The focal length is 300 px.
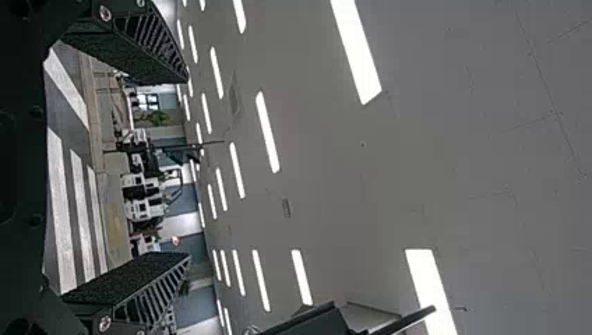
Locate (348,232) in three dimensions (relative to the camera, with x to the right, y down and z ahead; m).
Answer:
(0.470, 0.656, 3.001)

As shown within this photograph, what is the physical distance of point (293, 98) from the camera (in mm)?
3701

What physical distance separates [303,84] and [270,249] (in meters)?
3.283

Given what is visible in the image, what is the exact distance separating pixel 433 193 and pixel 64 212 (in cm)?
408.0

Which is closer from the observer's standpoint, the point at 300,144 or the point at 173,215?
the point at 300,144

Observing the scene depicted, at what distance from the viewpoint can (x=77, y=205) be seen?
418.1cm

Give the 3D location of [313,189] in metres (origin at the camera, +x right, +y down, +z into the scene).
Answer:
(0.149, 0.271, 3.583)

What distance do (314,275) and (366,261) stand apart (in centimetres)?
128.2

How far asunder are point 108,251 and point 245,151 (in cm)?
310.5

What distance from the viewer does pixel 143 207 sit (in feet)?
27.766

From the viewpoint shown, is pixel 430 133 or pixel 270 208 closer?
pixel 430 133

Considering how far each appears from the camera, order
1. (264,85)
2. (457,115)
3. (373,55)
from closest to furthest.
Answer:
1. (457,115)
2. (373,55)
3. (264,85)

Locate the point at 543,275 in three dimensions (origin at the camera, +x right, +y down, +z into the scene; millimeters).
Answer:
(1152, 520, 1425)

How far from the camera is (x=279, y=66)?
3.949m

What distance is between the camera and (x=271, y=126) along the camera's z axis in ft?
14.942

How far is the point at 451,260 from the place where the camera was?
1913 millimetres

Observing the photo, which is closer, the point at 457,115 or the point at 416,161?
the point at 457,115

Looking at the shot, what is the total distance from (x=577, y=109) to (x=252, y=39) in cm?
441.4

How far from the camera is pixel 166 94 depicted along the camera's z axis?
13.995 m

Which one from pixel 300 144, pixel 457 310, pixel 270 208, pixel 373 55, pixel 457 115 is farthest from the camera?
pixel 270 208

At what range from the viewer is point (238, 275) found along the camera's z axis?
852.6 centimetres

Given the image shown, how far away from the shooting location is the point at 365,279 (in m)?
2.862

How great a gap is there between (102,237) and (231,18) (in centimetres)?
459.0
